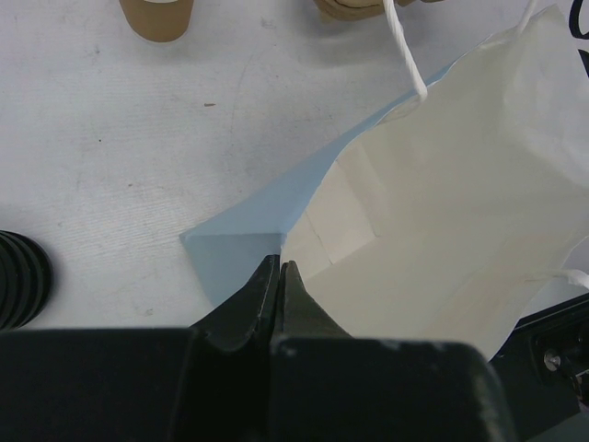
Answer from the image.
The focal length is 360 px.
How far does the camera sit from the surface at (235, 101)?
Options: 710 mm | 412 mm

412 mm

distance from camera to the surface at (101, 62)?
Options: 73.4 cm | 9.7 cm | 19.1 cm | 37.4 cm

37.4 cm

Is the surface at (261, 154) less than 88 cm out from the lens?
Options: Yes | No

Yes

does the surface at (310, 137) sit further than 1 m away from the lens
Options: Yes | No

No

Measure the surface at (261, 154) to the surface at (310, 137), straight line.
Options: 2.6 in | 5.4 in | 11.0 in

2.6 in

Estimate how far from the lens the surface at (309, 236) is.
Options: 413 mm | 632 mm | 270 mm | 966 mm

413 mm

